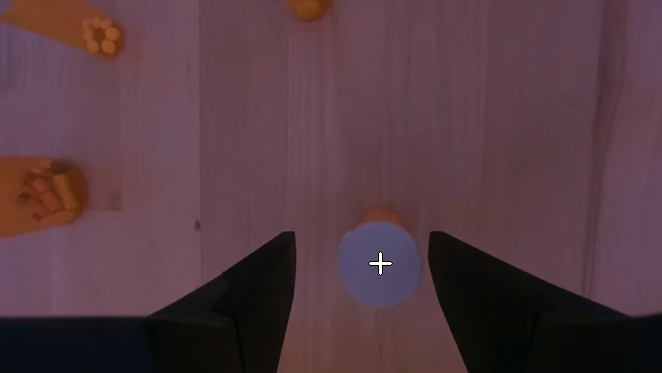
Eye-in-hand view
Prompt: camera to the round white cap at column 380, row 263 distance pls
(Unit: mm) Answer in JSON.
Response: {"result_mm": 103}

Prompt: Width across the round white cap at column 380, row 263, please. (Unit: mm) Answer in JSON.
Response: {"result_mm": 25}

